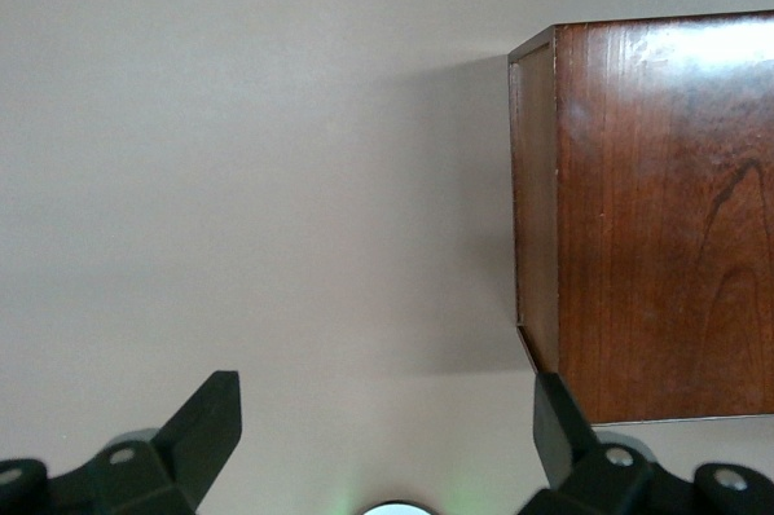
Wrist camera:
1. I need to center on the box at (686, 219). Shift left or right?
Right.
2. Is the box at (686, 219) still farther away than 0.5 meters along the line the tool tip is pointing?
No.
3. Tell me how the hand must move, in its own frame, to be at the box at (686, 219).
0.229 meters right, 0.033 meters up and 0.248 meters forward.
